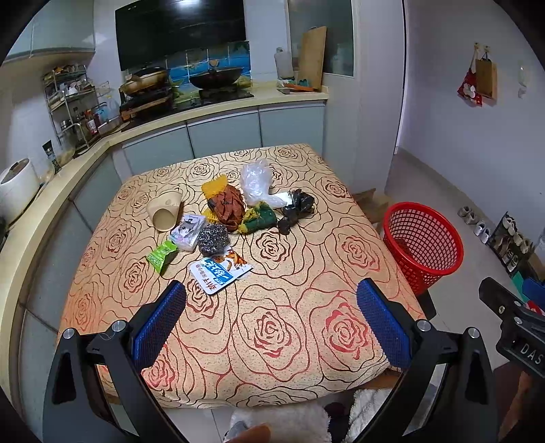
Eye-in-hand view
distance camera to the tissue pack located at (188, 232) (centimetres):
35.4
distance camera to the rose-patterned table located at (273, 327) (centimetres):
24.9
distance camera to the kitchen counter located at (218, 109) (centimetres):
86.9
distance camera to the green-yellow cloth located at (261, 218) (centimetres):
37.5
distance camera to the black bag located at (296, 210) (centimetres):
36.2
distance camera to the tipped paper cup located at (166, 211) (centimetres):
37.6
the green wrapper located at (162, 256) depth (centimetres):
32.0
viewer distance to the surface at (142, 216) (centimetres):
44.1
